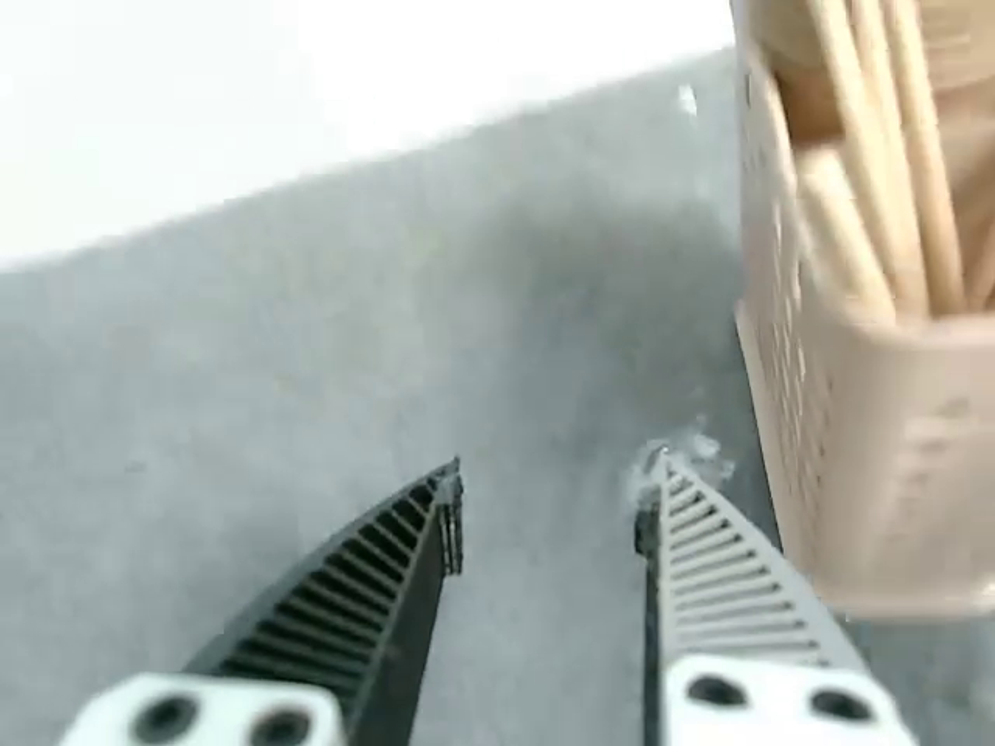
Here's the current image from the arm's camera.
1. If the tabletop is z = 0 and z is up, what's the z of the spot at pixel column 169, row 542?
0.0 centimeters
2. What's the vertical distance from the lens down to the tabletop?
26.8 centimeters
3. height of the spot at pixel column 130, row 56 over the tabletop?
10.6 centimeters
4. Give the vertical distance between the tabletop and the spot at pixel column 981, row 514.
7.2 centimeters
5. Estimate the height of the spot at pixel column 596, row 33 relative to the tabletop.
2.8 centimeters
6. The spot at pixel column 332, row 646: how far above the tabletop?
18.5 centimeters
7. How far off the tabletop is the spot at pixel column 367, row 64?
5.6 centimeters
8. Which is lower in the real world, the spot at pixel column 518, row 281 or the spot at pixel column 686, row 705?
the spot at pixel column 518, row 281
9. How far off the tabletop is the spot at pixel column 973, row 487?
8.9 centimeters
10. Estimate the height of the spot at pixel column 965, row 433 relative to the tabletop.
11.7 centimeters
